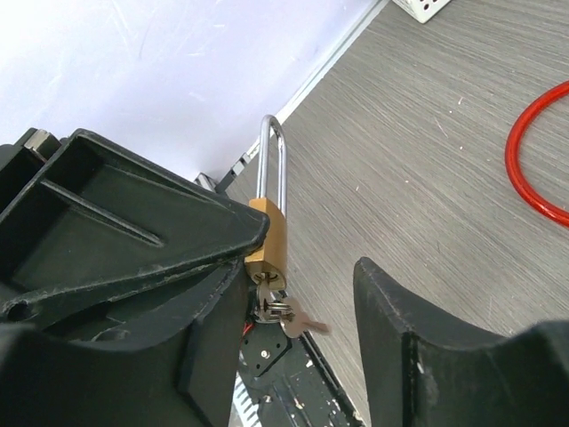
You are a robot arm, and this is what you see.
> Sideways direction to move the gripper away from the brass padlock seen at (x=268, y=260)?
right
> Considering only straight-line distance, is the key seen at (x=296, y=322) more than 60mm from the gripper's fingertips?
No.
